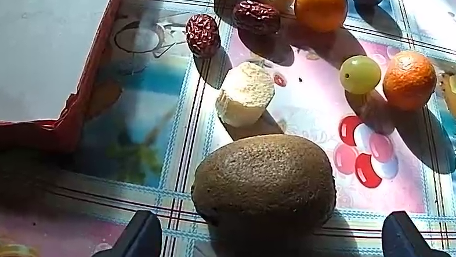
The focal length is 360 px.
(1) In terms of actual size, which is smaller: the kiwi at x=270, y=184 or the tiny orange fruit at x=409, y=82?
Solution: tiny orange fruit
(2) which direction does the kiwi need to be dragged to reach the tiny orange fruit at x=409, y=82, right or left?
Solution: right
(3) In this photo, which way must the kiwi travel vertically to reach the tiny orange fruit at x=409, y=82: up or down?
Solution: up
